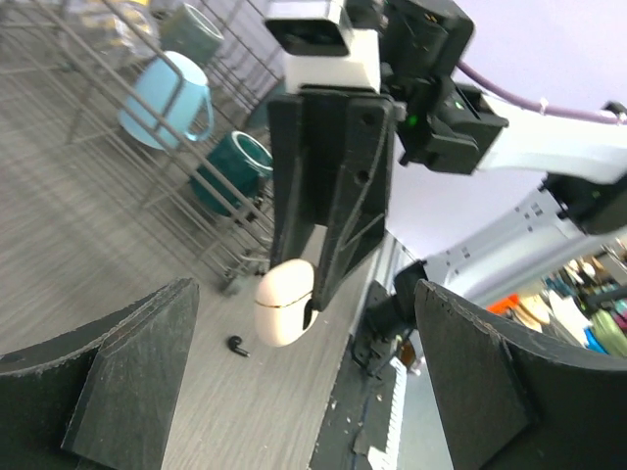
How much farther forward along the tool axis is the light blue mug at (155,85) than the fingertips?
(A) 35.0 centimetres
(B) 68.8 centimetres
(A)
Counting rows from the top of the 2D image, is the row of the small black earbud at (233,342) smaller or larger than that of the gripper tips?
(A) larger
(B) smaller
(A)
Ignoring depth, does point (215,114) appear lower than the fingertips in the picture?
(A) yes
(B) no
(B)
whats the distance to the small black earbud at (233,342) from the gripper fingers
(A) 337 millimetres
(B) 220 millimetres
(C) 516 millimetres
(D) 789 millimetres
(A)
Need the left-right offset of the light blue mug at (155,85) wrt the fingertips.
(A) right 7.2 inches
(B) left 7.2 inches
(B)
